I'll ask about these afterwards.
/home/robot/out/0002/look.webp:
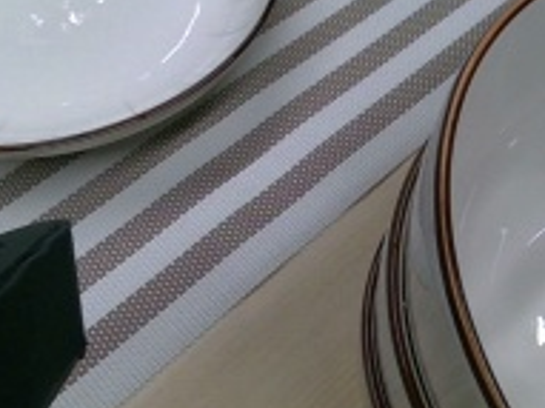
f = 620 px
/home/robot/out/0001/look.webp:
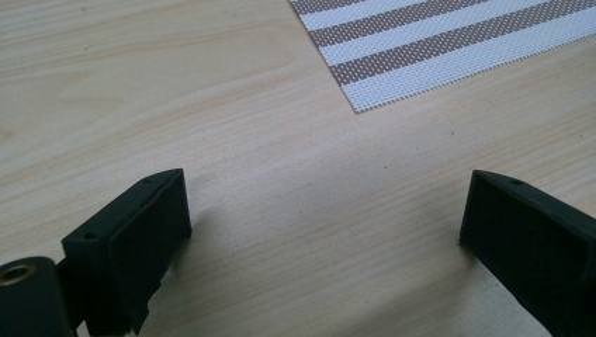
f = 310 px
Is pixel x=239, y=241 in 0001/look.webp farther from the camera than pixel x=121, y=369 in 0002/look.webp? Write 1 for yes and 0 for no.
0
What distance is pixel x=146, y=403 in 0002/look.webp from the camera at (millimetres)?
189 millimeters
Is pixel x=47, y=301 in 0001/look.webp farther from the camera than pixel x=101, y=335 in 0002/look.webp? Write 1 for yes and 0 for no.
0
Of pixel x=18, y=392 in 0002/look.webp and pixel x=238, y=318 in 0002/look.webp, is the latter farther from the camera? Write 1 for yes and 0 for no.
1
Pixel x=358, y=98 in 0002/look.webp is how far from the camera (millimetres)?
246 millimeters
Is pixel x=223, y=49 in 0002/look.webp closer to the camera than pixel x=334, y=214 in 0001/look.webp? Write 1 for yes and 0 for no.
0
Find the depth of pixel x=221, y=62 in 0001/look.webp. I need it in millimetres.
133 millimeters
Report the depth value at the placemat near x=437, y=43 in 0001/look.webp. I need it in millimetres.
136 millimeters
